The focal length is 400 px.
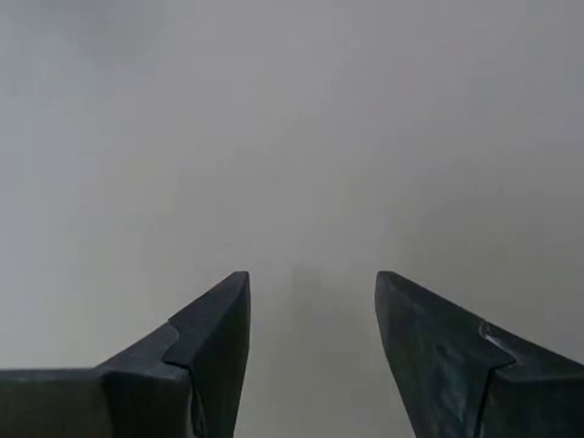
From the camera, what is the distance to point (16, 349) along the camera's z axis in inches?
6.09

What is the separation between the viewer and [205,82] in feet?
0.583

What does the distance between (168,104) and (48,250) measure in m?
0.083

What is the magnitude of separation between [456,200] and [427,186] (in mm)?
11

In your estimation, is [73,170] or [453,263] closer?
[453,263]

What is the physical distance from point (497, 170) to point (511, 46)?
0.054 metres

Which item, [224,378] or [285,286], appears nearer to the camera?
[224,378]

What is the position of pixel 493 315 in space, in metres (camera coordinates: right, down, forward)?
(0.066, 0.032, 0.132)

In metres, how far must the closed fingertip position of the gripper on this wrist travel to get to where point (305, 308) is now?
0.034

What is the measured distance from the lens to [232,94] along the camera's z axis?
0.173m

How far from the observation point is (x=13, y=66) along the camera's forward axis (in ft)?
0.659

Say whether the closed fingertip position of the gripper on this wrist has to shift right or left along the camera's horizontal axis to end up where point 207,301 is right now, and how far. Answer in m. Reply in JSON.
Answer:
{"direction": "left", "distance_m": 0.024}

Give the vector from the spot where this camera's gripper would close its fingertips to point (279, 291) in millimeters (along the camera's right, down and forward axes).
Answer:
(-10, 7, 35)

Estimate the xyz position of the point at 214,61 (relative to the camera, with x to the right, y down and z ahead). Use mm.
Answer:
(-36, -73, 180)

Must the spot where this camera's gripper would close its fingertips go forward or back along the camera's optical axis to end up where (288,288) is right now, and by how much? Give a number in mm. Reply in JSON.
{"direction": "forward", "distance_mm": 35}

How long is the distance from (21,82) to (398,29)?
0.615 feet

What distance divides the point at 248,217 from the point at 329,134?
0.047 metres

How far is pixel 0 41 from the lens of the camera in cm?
20.8

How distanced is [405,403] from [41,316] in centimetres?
14.6

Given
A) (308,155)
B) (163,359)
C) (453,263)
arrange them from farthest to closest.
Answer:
(308,155) → (453,263) → (163,359)

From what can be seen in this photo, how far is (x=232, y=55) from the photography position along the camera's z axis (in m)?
0.180

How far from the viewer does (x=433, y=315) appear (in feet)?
0.255

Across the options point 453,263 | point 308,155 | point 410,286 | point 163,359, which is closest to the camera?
point 163,359

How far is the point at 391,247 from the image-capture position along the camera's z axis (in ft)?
0.471

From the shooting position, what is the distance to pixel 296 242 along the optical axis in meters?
0.149

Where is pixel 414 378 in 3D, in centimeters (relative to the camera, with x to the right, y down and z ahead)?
(2.6, 3.4, 8.3)

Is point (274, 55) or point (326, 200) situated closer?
point (326, 200)
